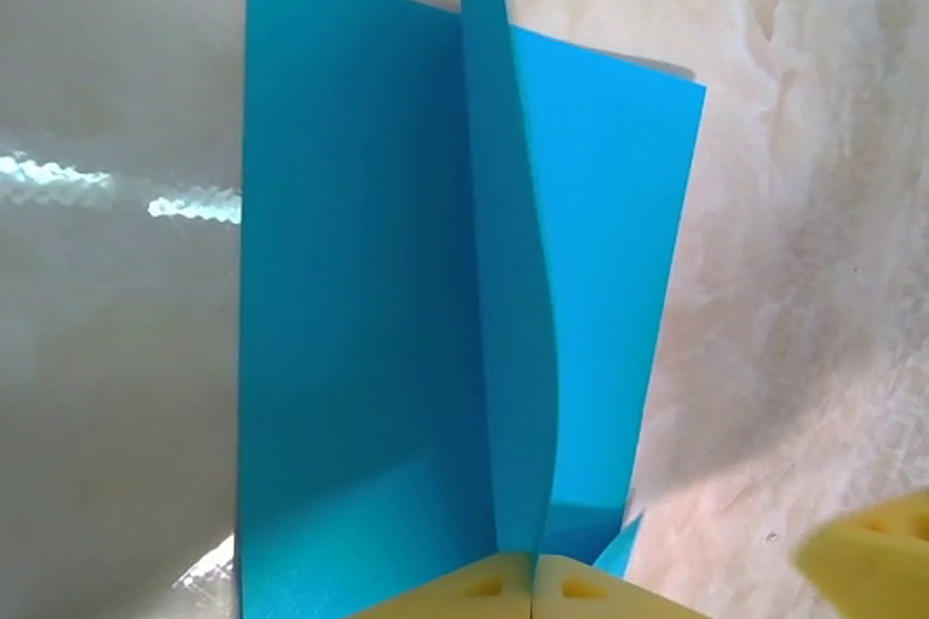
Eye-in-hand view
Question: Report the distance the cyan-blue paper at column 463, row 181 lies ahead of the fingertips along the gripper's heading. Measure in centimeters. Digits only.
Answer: 3.3

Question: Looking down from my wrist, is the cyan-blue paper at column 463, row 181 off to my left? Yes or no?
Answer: yes

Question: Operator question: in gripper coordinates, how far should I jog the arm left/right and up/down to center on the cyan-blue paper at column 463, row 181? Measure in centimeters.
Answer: 1.1 left and 4.8 up

